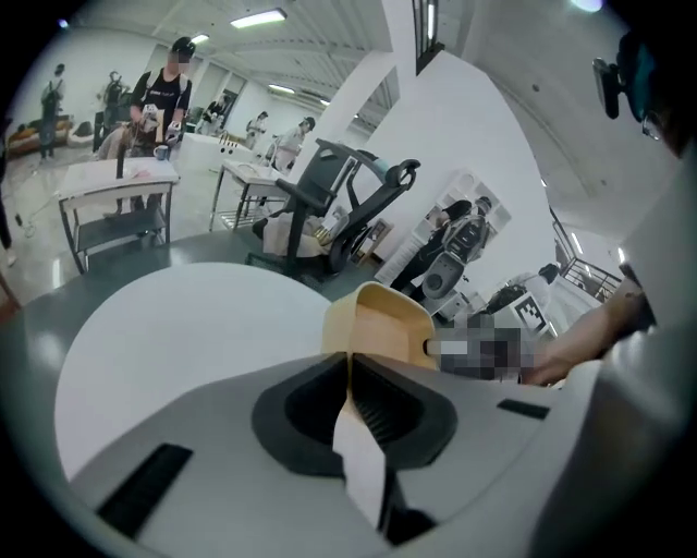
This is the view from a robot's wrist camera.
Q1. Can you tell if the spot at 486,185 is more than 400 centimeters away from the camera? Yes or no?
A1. No.

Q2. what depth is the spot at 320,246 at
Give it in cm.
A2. The depth is 86.2 centimeters.

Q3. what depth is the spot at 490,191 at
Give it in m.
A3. I'd say 1.627 meters.

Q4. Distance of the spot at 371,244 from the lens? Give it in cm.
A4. Maybe 190.9 centimeters.

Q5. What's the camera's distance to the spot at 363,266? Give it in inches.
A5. Maybe 87.8 inches.

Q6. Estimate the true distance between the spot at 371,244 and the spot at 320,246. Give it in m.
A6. Somewhere around 1.154 meters.

